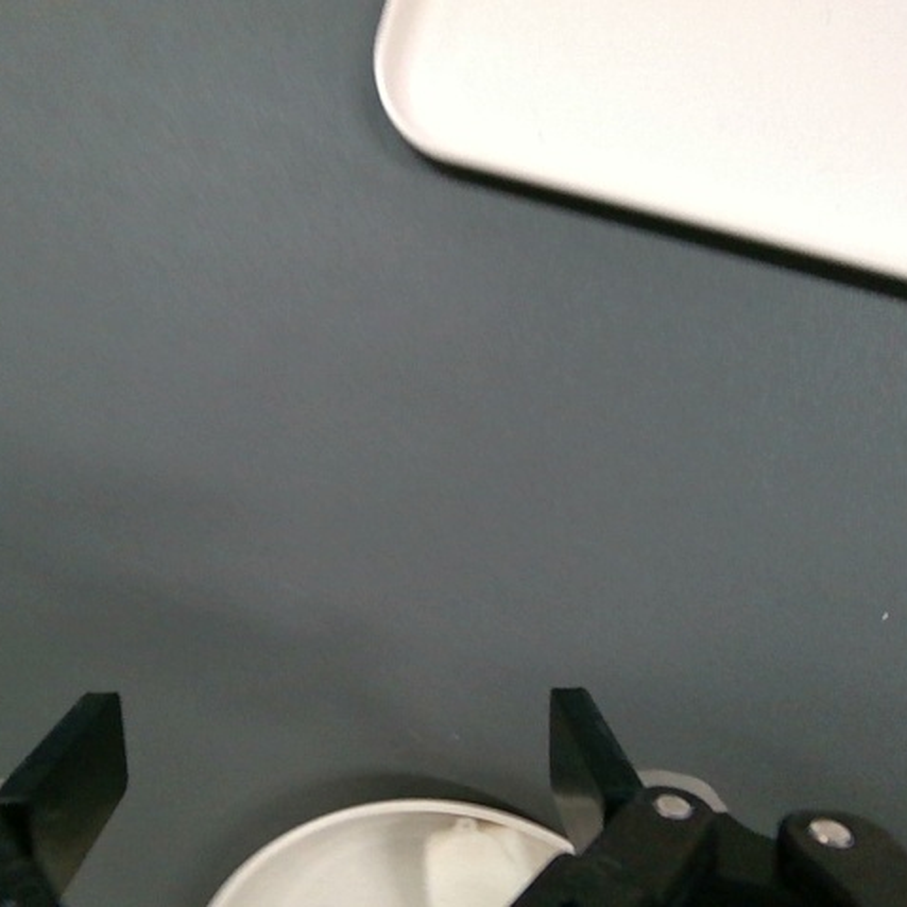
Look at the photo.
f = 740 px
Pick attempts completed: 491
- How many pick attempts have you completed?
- 491 pick attempts
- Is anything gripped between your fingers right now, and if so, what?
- Nothing appears to be gripped.
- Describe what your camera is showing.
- A pale tray with rounded corners sits at the top right of a dark grey surface, and a round white dish with an off-white item in it is partly visible at the bottom near black gripper fingers.
- Work out how far left or right the spot near column 494, row 875 is from the claw. (in inches)
- Right by 2.0 inches.
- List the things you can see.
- Pale tray, round white dish, off-white item in the dish, black gripper fingers, grey surface.
- Which way and how far, horizontally and vertically, to line the fingers up with the rectangular tray near column 720, row 112 (inches)?
- Right by 4.8 inches / up by 6.8 inches.
- how far in front of the tool tip is the spot near column 494, row 875, along the approach
(in inches)
- 3.8 inches.
